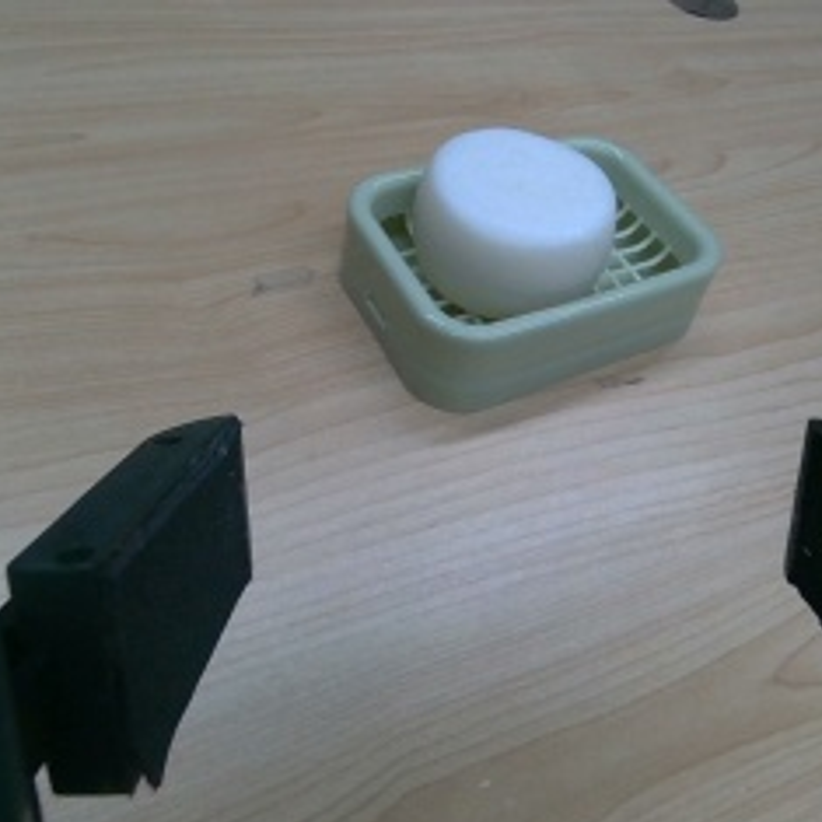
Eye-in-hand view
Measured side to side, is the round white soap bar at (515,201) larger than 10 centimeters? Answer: No.
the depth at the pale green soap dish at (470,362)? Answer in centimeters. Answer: 23.1 centimeters.
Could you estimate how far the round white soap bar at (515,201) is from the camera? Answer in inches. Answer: 9.2 inches.
